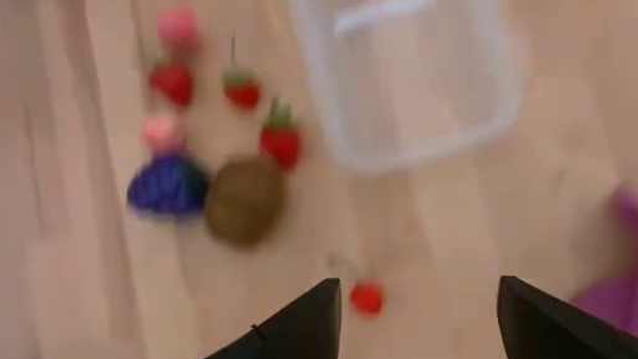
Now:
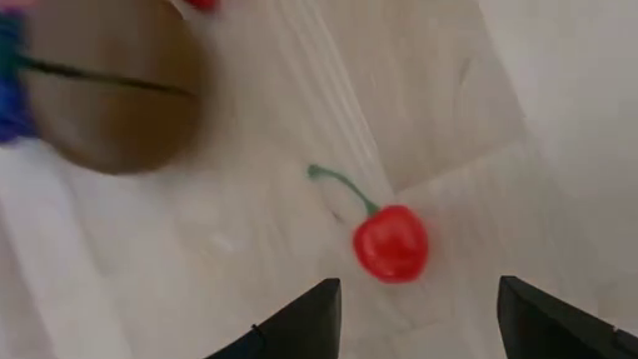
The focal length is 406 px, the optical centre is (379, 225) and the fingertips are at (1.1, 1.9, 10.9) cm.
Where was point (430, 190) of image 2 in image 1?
[387, 275]
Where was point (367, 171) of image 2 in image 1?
[356, 263]
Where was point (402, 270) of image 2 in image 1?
[371, 310]
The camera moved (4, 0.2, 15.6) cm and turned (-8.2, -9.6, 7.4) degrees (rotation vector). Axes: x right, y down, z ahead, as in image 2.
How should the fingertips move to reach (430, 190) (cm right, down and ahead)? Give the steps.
In image 1: (387, 275)
Lens distortion: small
Without the rotation = (387, 275) rotated by (8.2, 9.6, -7.4) degrees = (458, 211)
Parallax in x = 458 - 430 = 28 px
Pixels from centre = 458 - 379 = 79 px
Depth = (focal length * move right - pixels from centre * move ahead) / parallax = (406 * 4 - 79 * 15.6) / 28 = (1624 - 1232.4) / 28 = 391.6 / 28 = 14.0 cm
Right of the camera = (x - centre x) * depth / focal length = (430 - 379) * 14.0 / 406 = 1.8 cm
Down from the camera = (y - centre y) * depth / focal length = (190 - 225) * 14.0 / 406 = -1.2 cm
Offset = (right, down, depth) - fingertips = (1.8, -1.2, 14.0) - (1.1, 1.9, 10.9) = (0.7, -3.1, 3.1) cm
Is that point where the fingertips would close? no
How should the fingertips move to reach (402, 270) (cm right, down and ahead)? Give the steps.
In image 1: (371, 310)
Lens distortion: small
Without the rotation = (371, 310) rotated by (8.2, 9.6, -7.4) degrees = (446, 247)
Parallax in x = 446 - 402 = 44 px
Pixels from centre = 446 - 379 = 67 px
Depth = (focal length * move right - pixels from centre * move ahead) / parallax = (406 * 4 - 67 * 15.6) / 44 = (1624 - 1045.2) / 44 = 578.8 / 44 = 13.2 cm
Right of the camera = (x - centre x) * depth / focal length = (402 - 379) * 13.2 / 406 = 0.7 cm
Down from the camera = (y - centre y) * depth / focal length = (270 - 225) * 13.2 / 406 = 1.5 cm
Offset = (right, down, depth) - fingertips = (0.7, 1.5, 13.2) - (1.1, 1.9, 10.9) = (-0.4, -0.4, 2.3) cm
Is that point where the fingertips would close? no
